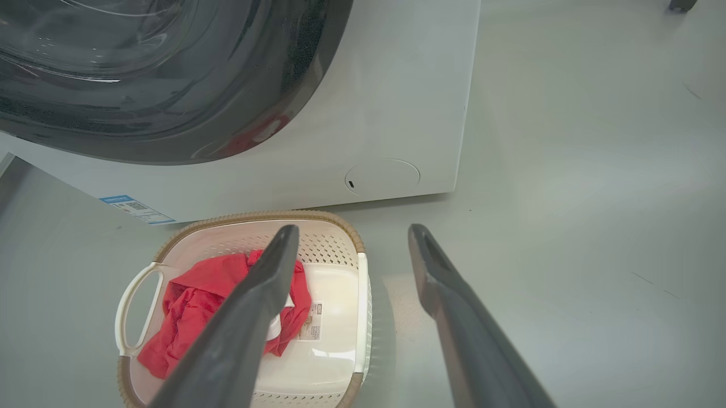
(1) Which one is farther, camera-wise: pixel [632, 209] or pixel [562, 69]?
Solution: Pixel [562, 69].
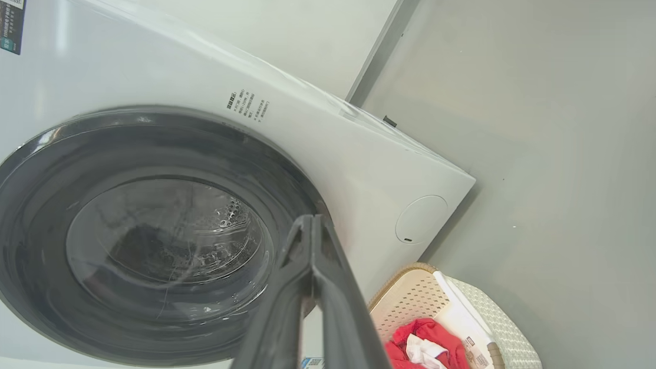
(2) Which one is farther, camera-wise: pixel [277, 46] or the laundry basket at [508, 341]?
Solution: Pixel [277, 46].
